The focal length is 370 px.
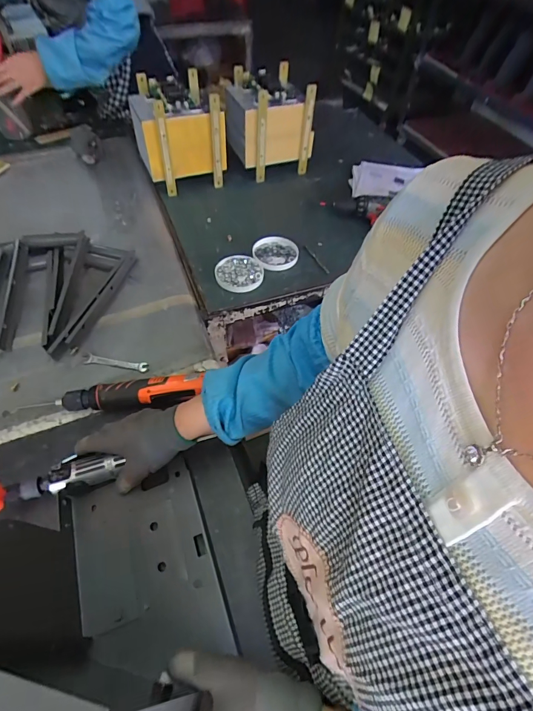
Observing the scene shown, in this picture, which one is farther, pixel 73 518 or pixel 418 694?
pixel 73 518

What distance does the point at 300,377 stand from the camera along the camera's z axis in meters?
0.44

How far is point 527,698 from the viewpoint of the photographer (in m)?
0.15

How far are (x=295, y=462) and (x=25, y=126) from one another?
1773 millimetres

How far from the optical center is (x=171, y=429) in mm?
482

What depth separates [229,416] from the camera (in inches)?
18.33

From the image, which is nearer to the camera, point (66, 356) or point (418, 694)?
point (418, 694)

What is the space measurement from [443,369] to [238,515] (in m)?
0.40

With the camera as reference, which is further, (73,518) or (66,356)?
(66,356)

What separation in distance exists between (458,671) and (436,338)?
15.9 cm

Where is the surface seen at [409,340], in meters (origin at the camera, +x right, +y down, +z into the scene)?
(0.086, -0.009, 0.227)

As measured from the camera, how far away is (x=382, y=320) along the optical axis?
0.23 metres

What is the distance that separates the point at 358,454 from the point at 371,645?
10.1cm

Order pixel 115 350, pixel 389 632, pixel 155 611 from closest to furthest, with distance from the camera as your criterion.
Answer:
1. pixel 389 632
2. pixel 155 611
3. pixel 115 350

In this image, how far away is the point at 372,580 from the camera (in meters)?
0.21

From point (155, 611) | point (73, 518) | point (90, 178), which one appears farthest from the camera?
point (90, 178)

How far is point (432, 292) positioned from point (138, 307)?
24.98 inches

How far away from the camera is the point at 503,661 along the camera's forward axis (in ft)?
0.51

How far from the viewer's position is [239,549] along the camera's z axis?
48.4cm

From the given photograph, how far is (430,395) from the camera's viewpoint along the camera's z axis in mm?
208

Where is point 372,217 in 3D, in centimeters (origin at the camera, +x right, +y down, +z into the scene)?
(26.9, -35.1, 95.2)

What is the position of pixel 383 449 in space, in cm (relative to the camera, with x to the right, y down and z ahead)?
(6.8, 5.5, 21.8)

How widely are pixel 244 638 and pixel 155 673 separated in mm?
106
